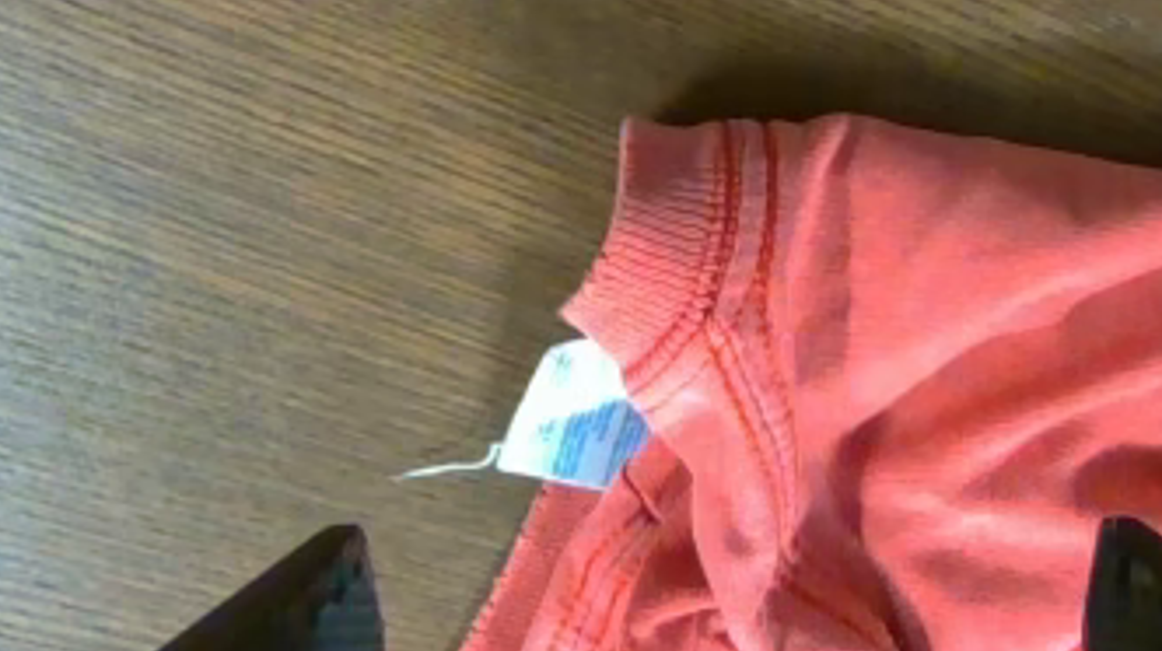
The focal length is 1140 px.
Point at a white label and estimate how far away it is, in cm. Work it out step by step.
Location: (572, 442)
Opposite edges: (527, 396), (635, 447)
Size in pixels = sqrt((635 - 527)^2 + (447 - 396)^2) = 119 px
Physical size: about 2.1 cm
Distance = focal length * physical size / size in pixels = 1140 * 2.1 / 119 = 20.1 cm
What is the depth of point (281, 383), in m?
0.195
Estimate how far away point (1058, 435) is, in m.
0.183
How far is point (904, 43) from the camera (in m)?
0.190
